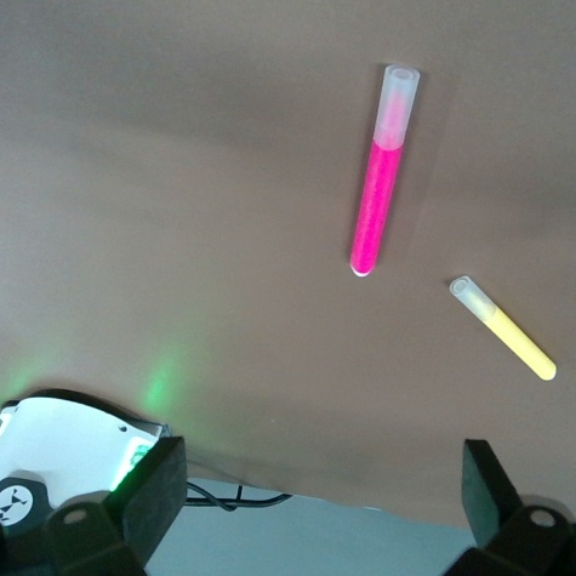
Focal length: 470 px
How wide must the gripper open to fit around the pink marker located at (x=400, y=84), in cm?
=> 1.5
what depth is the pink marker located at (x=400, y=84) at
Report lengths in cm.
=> 20.9
